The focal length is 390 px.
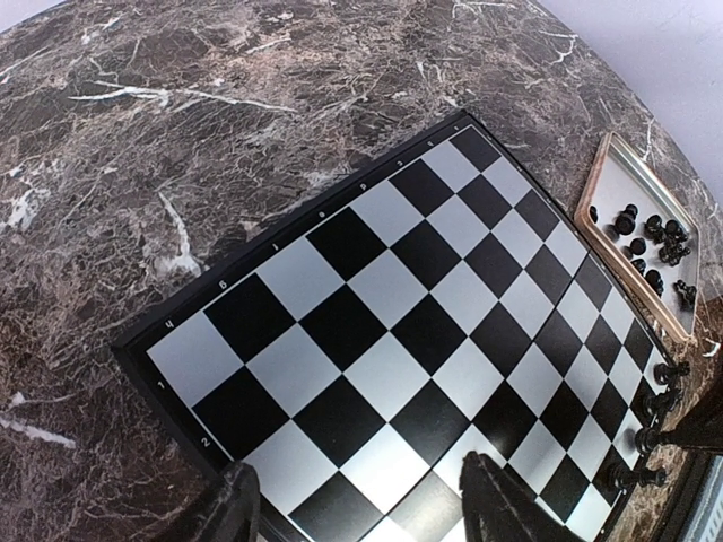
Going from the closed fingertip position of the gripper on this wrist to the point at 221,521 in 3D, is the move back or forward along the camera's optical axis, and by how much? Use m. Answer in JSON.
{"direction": "back", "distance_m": 0.031}

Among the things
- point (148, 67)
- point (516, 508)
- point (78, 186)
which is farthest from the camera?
point (148, 67)

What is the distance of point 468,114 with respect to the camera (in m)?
0.27

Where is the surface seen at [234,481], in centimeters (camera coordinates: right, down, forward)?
(-2.6, 4.7, 7.5)

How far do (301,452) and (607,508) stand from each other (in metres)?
0.20

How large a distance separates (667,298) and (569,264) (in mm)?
160

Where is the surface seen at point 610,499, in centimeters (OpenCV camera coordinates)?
(16.6, 14.6, 18.0)

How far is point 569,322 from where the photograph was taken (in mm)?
219

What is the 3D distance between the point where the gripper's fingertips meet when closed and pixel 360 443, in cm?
7.6

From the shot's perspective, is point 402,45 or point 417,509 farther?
point 402,45

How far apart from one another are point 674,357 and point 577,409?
0.549 ft

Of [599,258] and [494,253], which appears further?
[599,258]

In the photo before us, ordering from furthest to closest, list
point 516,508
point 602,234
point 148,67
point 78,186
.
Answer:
point 602,234, point 148,67, point 78,186, point 516,508

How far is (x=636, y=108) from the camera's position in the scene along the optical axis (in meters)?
0.41

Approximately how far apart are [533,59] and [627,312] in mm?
307

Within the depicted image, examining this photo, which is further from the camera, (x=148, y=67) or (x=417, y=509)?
(x=148, y=67)

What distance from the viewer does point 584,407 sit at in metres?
0.20

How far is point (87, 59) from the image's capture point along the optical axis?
0.23 meters

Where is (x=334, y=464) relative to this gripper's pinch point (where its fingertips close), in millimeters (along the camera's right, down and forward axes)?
(-10, 32, 66)

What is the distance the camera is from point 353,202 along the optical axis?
210 mm

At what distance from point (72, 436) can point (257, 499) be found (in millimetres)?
139

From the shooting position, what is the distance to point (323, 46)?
11.09 inches

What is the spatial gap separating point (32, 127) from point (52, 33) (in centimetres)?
12.4

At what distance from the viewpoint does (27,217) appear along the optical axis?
17.4 centimetres

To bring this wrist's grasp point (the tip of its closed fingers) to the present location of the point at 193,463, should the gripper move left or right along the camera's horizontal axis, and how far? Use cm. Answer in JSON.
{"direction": "left", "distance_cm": 7.7}

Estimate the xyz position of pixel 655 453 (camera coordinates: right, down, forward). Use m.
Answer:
(0.243, 0.145, 0.220)

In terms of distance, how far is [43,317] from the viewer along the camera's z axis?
0.524 feet
